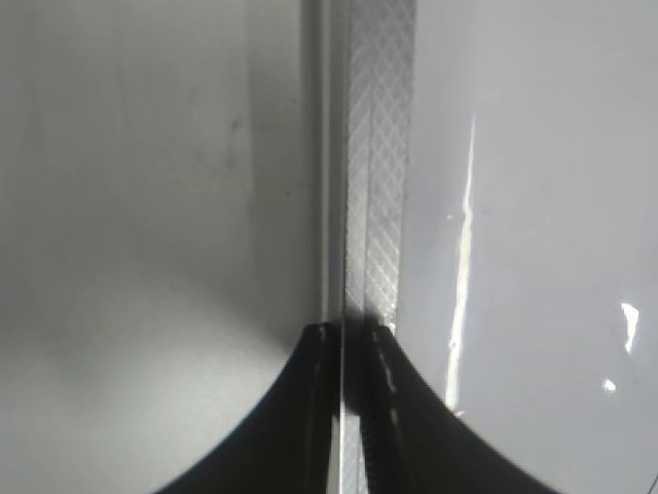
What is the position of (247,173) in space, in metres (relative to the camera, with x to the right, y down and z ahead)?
(-0.018, -0.012, 0.111)

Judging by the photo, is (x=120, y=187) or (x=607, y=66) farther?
(x=607, y=66)

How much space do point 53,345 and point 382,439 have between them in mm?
77

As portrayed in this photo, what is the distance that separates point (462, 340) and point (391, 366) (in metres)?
0.051

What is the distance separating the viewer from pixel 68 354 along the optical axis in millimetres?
117

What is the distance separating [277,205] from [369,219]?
0.071 ft

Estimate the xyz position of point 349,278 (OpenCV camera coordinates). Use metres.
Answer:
(0.004, 0.011, 0.111)

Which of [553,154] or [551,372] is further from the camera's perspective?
[551,372]

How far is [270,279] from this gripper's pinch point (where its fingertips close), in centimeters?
2.9

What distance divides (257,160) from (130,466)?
8.5 centimetres

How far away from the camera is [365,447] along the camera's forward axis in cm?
10.8

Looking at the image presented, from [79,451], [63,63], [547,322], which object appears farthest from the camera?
[547,322]

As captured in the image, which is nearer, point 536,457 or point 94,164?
point 94,164

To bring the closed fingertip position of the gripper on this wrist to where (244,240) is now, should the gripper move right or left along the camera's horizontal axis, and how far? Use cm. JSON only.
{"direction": "left", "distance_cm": 2.2}

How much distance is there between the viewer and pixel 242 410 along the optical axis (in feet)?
0.452

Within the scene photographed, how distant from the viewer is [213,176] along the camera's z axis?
4.29 inches

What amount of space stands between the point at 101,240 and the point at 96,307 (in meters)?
0.017

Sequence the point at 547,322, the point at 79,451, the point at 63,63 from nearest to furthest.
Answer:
the point at 63,63 → the point at 79,451 → the point at 547,322

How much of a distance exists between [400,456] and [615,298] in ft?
0.382

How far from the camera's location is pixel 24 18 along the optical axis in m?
0.093

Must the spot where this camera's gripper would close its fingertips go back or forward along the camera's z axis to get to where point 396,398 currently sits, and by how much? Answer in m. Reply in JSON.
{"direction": "back", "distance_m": 0.033}

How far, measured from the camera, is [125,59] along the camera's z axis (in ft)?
0.324

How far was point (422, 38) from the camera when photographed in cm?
11.1

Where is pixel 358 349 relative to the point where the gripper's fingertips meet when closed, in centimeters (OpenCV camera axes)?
(0.4, -0.8, -0.3)

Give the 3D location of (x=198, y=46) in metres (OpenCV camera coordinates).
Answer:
(-0.026, -0.036, 0.100)

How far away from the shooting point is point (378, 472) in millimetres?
91

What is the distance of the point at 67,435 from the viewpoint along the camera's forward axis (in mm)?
123
